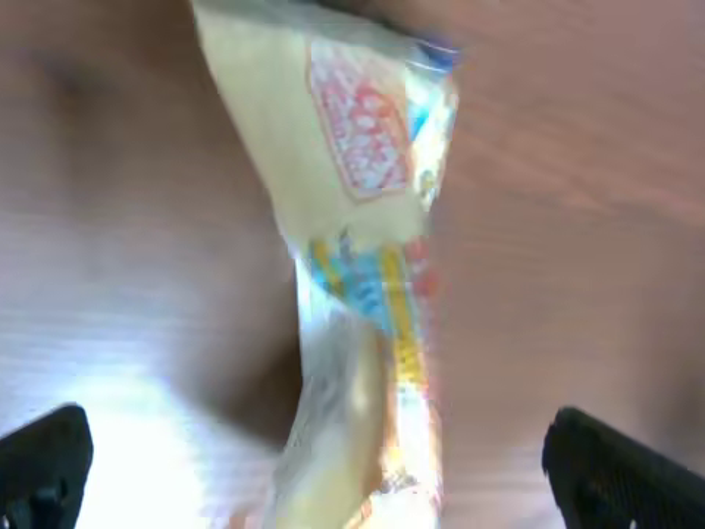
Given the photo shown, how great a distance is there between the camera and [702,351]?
349 mm

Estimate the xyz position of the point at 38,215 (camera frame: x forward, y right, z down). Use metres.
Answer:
(0.161, -0.112, -0.017)

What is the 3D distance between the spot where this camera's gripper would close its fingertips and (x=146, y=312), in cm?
11.4

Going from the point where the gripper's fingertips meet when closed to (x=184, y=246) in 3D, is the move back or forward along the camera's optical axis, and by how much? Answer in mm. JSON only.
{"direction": "forward", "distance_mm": 90}

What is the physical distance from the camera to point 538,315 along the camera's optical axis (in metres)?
0.276

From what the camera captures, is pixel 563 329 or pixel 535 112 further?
pixel 563 329

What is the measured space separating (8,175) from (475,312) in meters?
0.216

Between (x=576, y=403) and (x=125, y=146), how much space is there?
288 millimetres

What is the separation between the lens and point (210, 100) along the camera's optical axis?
0.593ft

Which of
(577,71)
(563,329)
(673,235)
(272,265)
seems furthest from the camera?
(673,235)

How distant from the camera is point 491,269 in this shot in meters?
0.256

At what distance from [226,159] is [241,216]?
0.077 ft

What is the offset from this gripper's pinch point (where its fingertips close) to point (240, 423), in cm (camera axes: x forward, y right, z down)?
(11.2, -4.1, 3.6)

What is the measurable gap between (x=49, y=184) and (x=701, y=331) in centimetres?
40.0

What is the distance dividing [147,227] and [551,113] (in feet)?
0.684

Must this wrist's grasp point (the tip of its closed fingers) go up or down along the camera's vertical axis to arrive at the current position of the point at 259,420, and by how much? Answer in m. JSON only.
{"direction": "down", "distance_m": 0.036}

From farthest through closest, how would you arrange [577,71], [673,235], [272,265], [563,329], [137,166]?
[673,235]
[563,329]
[577,71]
[272,265]
[137,166]

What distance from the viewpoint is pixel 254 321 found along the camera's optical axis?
20.2 centimetres

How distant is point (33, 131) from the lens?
0.156 m

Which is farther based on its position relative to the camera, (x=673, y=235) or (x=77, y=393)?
(x=673, y=235)

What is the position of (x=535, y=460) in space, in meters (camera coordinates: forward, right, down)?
(0.295, 0.110, 0.118)

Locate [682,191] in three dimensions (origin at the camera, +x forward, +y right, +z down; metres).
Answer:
(0.313, 0.205, -0.045)

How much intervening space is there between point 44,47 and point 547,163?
23.4 cm

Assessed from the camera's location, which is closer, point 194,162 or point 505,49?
point 194,162

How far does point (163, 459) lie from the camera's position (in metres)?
0.194

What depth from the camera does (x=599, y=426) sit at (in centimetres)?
8.3

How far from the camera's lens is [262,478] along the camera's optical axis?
0.705 feet
